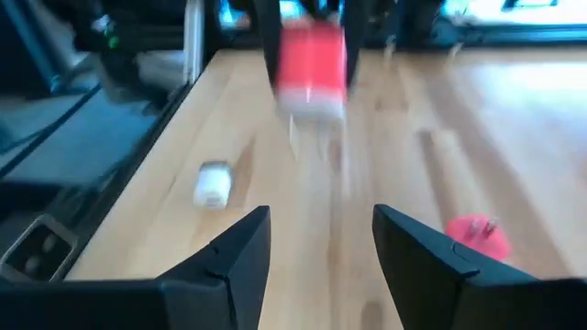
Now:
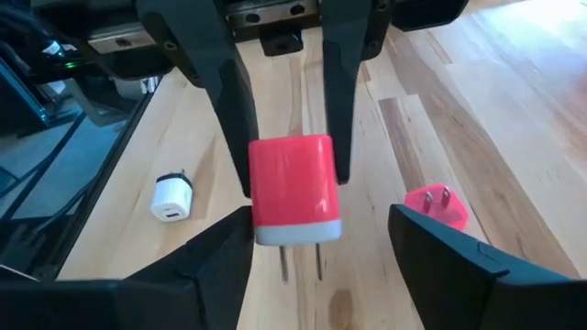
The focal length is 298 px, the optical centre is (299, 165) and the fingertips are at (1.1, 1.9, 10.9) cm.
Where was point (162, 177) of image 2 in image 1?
[205, 163]
